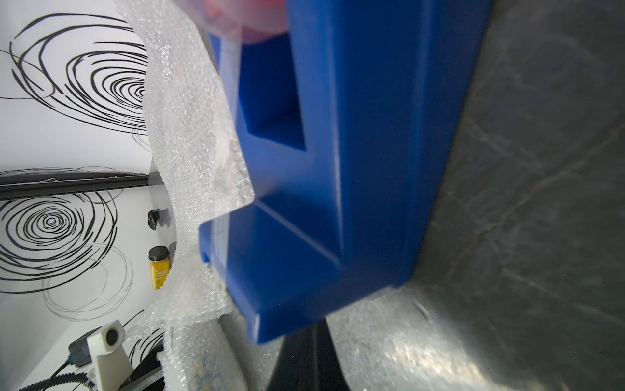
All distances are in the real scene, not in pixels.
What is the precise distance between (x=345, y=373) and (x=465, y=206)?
0.114 meters

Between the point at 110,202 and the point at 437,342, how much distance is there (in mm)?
948

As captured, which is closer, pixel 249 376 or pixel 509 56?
pixel 509 56

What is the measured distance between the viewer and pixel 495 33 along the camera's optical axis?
0.063 meters

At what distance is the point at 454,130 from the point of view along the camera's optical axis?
0.071 meters

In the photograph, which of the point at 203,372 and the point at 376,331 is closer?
the point at 376,331

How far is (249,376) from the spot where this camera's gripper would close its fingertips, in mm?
217

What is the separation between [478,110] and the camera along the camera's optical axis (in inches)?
2.68

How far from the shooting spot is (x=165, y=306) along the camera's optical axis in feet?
0.892

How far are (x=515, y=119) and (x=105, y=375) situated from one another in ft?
1.491

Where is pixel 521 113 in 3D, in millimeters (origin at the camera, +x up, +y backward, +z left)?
(21, -61, -60)

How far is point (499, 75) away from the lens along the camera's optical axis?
0.208 ft

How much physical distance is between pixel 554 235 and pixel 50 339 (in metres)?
0.980

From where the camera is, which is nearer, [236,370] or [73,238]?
[236,370]

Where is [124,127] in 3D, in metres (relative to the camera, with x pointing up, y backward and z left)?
(0.153, -0.532, 0.445)

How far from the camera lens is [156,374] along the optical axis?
0.282 metres

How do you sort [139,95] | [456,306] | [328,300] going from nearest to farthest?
[328,300] → [456,306] → [139,95]

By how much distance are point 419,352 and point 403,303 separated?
1.9 centimetres

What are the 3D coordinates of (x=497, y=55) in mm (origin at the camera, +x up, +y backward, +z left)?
(37, -63, -55)

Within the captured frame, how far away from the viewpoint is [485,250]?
7.2 cm

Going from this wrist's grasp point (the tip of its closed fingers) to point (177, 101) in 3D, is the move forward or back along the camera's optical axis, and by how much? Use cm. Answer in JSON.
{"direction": "forward", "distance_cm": 20.1}

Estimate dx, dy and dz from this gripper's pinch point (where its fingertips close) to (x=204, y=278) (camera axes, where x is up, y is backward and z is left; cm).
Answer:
(-4.8, -18.2, 13.0)

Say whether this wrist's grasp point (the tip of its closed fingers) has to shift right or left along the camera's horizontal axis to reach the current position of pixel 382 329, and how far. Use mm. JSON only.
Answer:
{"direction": "right", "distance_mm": 36}

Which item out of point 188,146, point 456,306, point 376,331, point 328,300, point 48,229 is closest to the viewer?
point 328,300

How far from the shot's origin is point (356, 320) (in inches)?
4.70

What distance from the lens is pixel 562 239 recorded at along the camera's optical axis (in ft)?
0.195

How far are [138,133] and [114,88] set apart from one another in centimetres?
16.1
